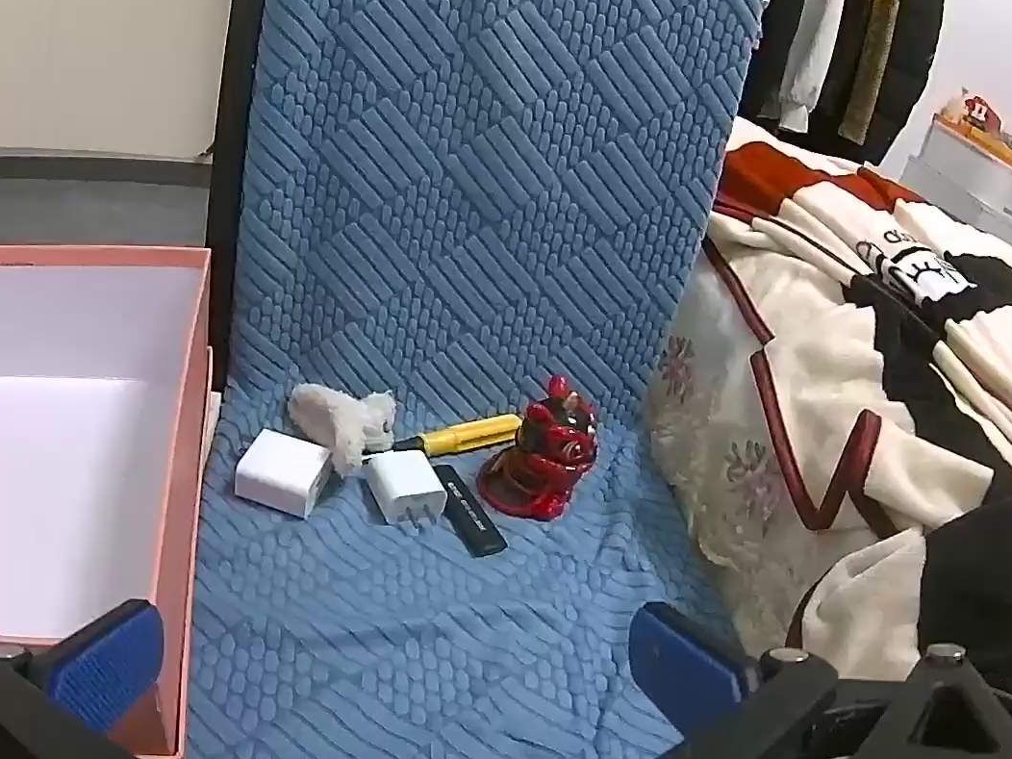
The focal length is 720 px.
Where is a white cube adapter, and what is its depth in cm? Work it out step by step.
Pixel: (284, 472)
Edge pixels: (241, 458), (323, 486)
Size in the image = √((323 - 241)² + (486 - 458)²) = 87 px
Actual size ≈ 5.7 cm
Depth = focal length · actual size / size in the image = 720 · 5.7 / 87 = 47.2 cm
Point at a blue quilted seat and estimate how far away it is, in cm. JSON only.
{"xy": [508, 37], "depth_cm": 43.5}
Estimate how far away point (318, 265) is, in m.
0.52
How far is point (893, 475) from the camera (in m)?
0.33
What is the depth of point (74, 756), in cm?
6.8
